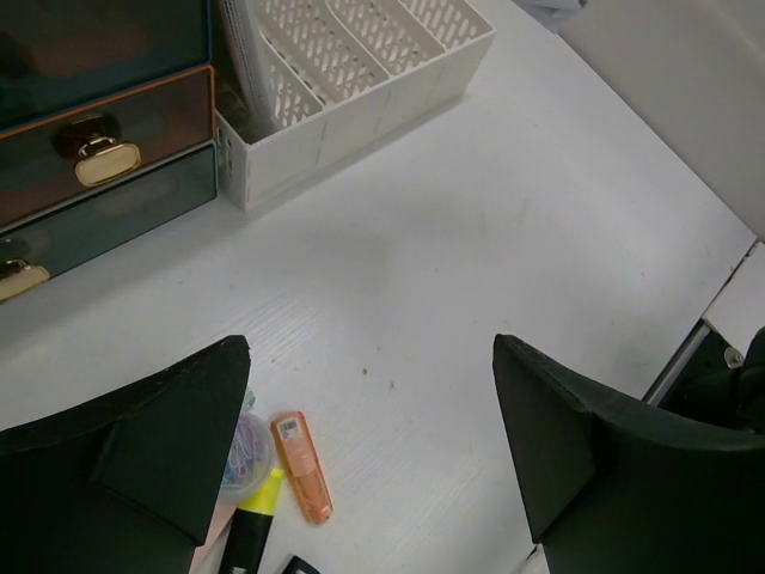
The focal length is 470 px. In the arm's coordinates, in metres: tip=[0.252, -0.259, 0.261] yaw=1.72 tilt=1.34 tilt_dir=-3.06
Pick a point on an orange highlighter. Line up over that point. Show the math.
Orange highlighter: at (291, 431)
Going straight down, the gripper lands at: (292, 444)
Error right in the picture ≈ -0.002 m
Error up in the picture ≈ 0.009 m
Picture right, in the arm's axes = (cos(yaw), sin(yaw)) = (cos(1.72), sin(1.72)) = (-0.149, 0.989)
Picture up, in the arm's axes = (-sin(yaw), cos(yaw)) = (-0.989, -0.149)
Move = error right × picture right + error up × picture up = -0.002 × (-0.149, 0.989) + 0.009 × (-0.989, -0.149) = (-0.009, -0.003) m
New position = tip + move = (0.252, -0.259) + (-0.009, -0.003) = (0.243, -0.262) m
Distance to move = √((-0.009)² + (-0.003)²) = 0.009 m
Lined up already (within 0.02 m)? 0.009 < 0.02, so yes
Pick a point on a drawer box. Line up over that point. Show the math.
Drawer box: at (69, 154)
Going straight down, the gripper lands at: (292, 444)
Error right in the picture ≈ -0.155 m
Error up in the picture ≈ 0.144 m
Picture right, in the arm's axes = (cos(yaw), sin(yaw)) = (cos(1.72), sin(1.72)) = (-0.149, 0.989)
Picture up, in the arm's axes = (-sin(yaw), cos(yaw)) = (-0.989, -0.149)
Move = error right × picture right + error up × picture up = -0.155 × (-0.149, 0.989) + 0.144 × (-0.989, -0.149) = (-0.119, -0.175) m
New position = tip + move = (0.252, -0.259) + (-0.119, -0.175) = (0.133, -0.434) m
Distance to move = √((-0.119)² + (-0.175)²) = 0.212 m
Lined up already (within 0.02 m)? 0.212 ≥ 0.02, so no
